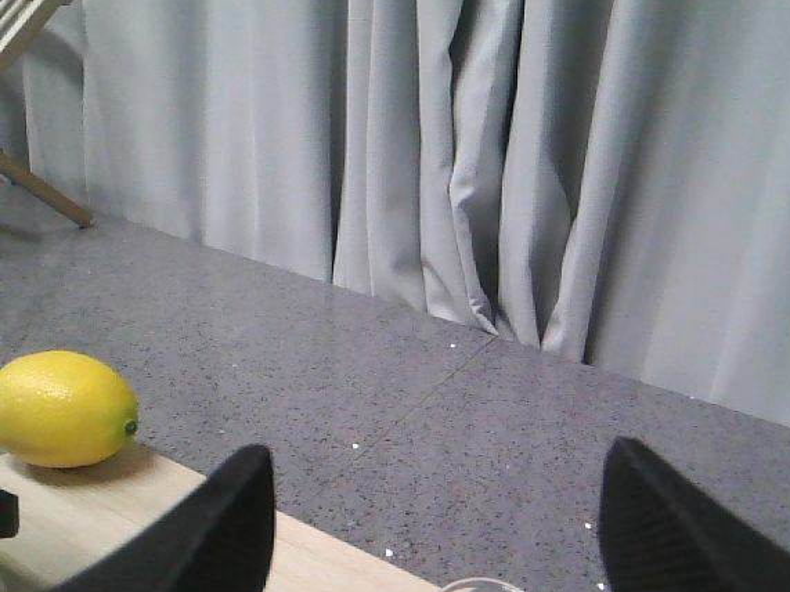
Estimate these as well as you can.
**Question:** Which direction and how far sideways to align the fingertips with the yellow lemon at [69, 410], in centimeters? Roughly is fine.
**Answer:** left: 20

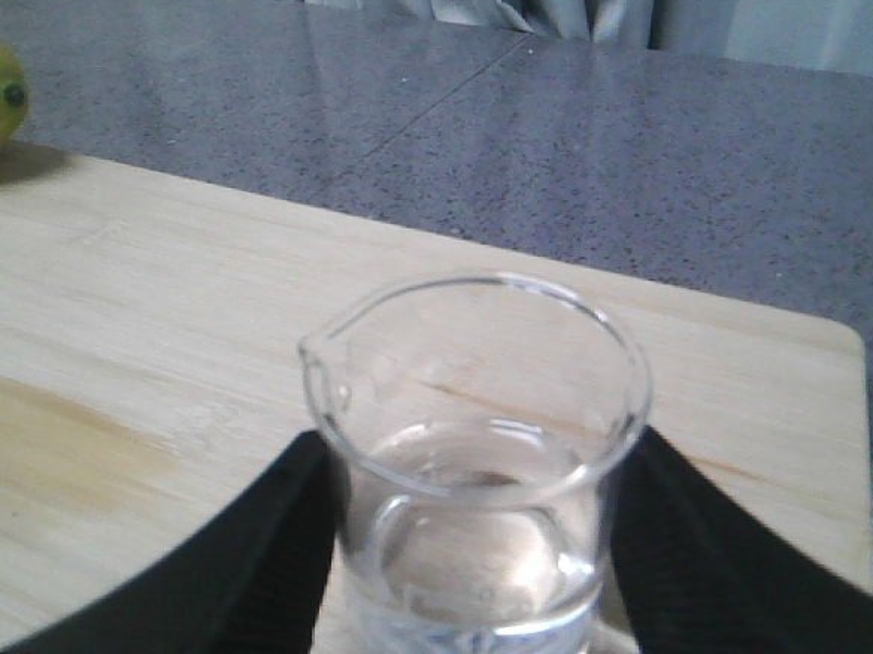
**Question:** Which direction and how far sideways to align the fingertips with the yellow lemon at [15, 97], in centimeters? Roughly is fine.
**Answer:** left: 17

